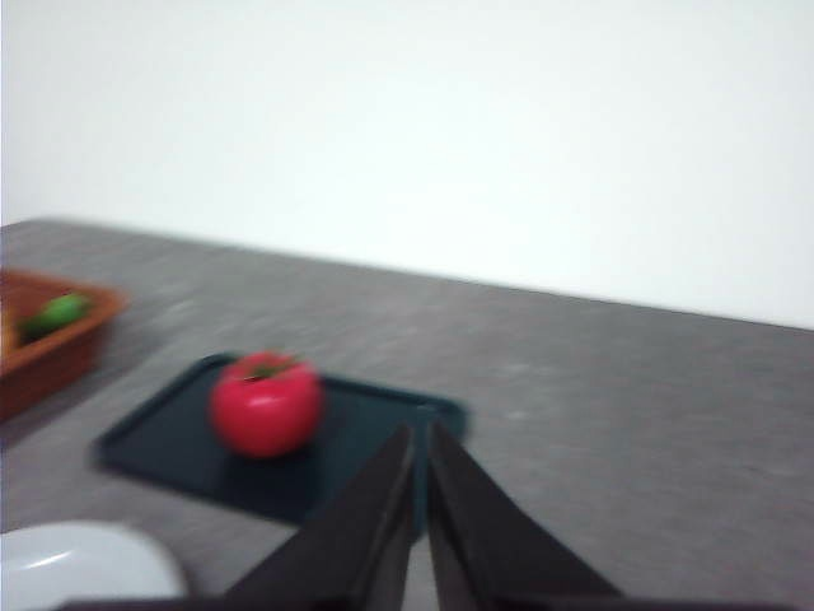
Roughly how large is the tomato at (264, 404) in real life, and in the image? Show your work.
True size ≈ 8.1 cm
Edges: (209, 404), (321, 404)
Size in the image = 321 - 209 = 112 px
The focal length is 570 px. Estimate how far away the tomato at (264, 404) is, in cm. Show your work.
Depth = focal length * true size / size in the image = 570 * 8.1 / 112 = 41.2 cm
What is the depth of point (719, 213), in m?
0.64
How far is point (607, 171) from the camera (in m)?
0.66
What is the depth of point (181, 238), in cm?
87.5
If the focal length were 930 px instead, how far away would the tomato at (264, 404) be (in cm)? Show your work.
Depth = focal length * true size / size in the image = 930 * 8.1 / 112 = 67.3 cm
